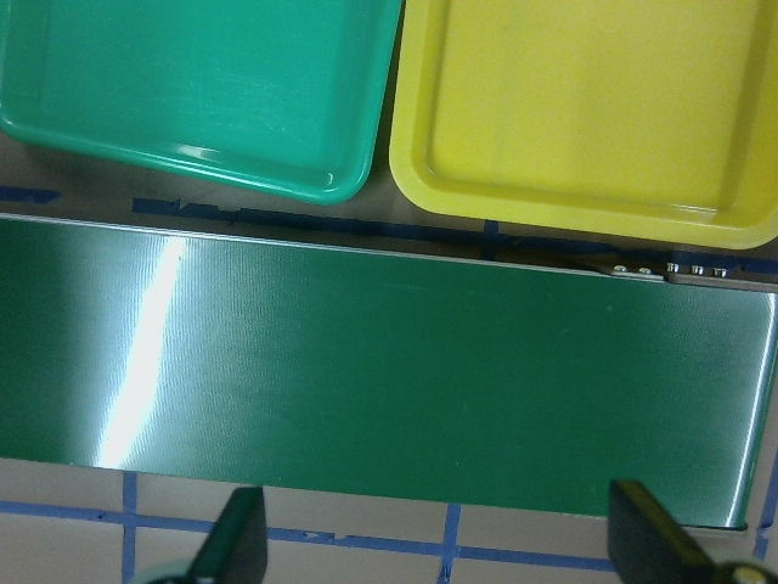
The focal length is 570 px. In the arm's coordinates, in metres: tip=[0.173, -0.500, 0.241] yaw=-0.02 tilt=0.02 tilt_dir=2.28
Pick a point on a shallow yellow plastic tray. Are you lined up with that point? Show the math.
Shallow yellow plastic tray: pixel (584, 110)
Where the gripper would land: (416, 360)
Gap right in the picture ≈ 0.115 m
Gap up in the picture ≈ 0.153 m
Picture right, in the arm's axes = (cos(yaw), sin(yaw)) = (cos(-0.02), sin(-0.02)) = (1.000, -0.020)
Picture up, in the arm's axes = (-sin(yaw), cos(yaw)) = (0.020, 1.000)
Move = gap right · picture right + gap up · picture up = 0.115 · (1.000, -0.020) + 0.153 · (0.020, 1.000) = (0.118, 0.151) m
Goal = tip + move = (0.173, -0.500) + (0.118, 0.151) = (0.291, -0.349) m
Length of the move = √(0.118² + 0.151²) = 0.192 m
Lined up (within 0.02 m)? 0.192 ≥ 0.02, so no
